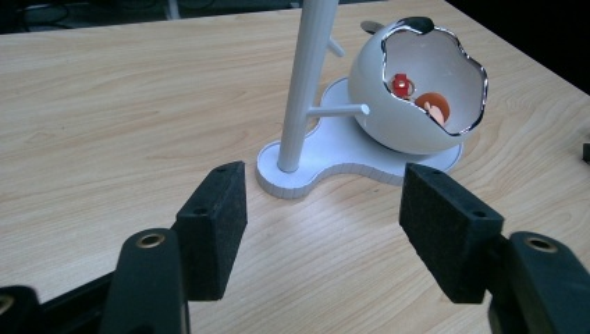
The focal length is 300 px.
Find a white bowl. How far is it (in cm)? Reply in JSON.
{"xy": [415, 49], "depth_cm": 32.7}
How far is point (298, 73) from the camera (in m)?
0.20
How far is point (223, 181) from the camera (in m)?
0.09
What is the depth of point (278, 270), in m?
0.23
